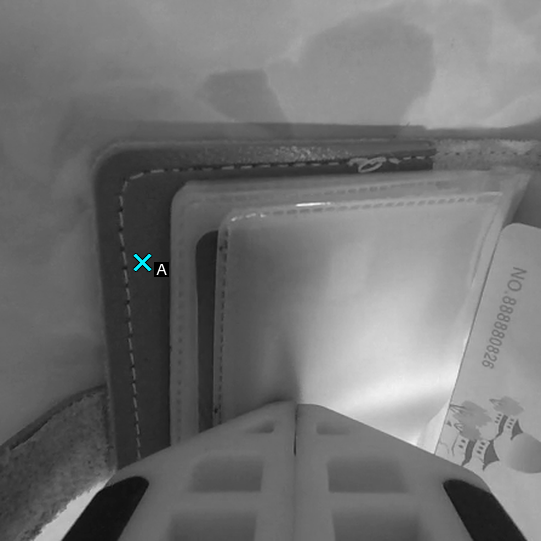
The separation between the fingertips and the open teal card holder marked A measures 4.7 cm.
